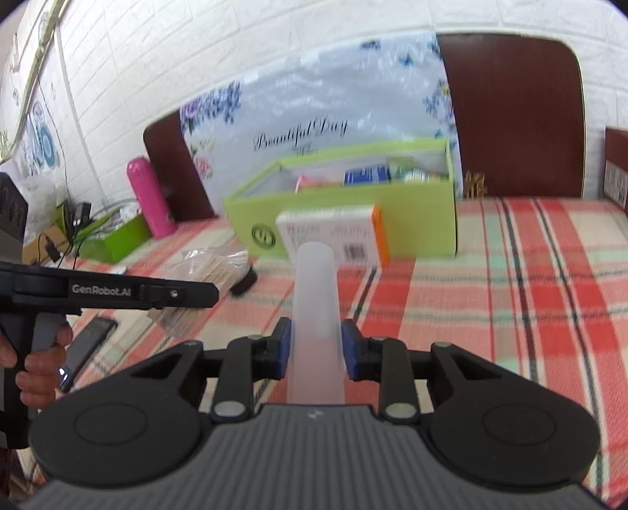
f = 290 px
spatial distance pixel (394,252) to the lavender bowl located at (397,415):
Lavender bowl not visible
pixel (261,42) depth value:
383 millimetres
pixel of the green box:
(412,224)
